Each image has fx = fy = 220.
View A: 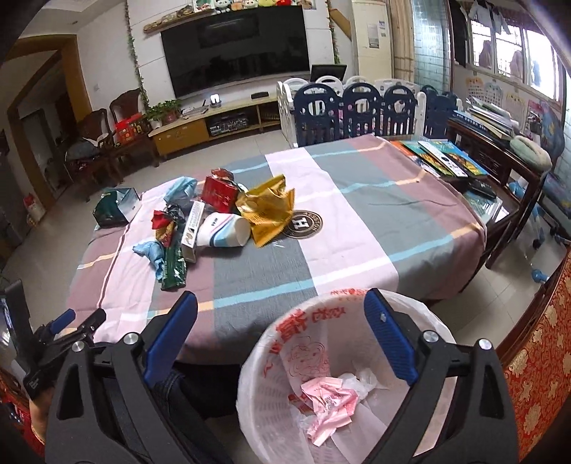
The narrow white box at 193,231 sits 38 cm from the camera.
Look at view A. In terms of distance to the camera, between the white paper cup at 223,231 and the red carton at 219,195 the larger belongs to the red carton.
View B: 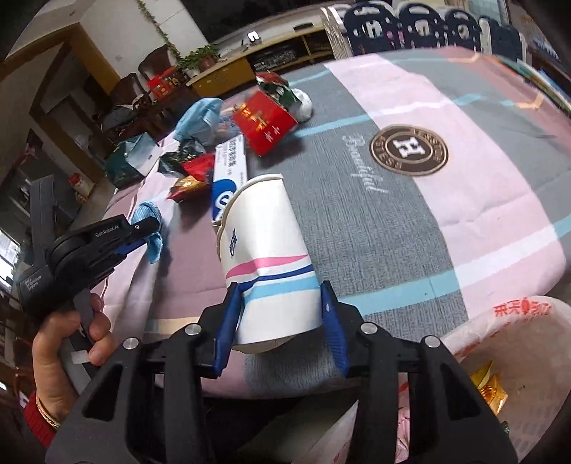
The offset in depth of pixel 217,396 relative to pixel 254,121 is -10 cm.
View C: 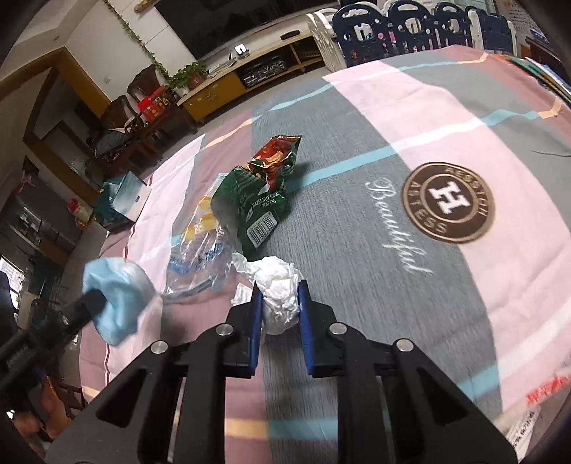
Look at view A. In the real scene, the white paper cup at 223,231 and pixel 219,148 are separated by 205 cm, point to point.
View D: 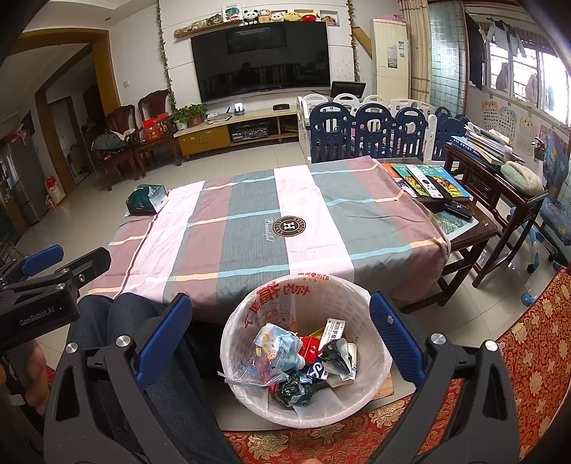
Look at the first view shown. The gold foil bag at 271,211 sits 40 cm from the camera.
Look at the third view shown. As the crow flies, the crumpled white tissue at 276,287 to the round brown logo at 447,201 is 14 cm.
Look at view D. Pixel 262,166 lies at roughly 204 cm from the camera.
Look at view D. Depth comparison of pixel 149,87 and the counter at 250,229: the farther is pixel 149,87.
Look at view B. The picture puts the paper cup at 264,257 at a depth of 11 cm.
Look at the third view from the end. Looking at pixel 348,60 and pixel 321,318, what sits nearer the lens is pixel 321,318.
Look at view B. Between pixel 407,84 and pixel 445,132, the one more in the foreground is pixel 445,132.
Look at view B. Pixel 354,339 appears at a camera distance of 7 cm.
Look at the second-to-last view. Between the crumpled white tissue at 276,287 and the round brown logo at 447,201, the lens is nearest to the crumpled white tissue.
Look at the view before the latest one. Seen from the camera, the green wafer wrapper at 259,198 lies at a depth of 18 cm.
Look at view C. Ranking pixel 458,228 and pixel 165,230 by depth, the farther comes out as pixel 165,230.
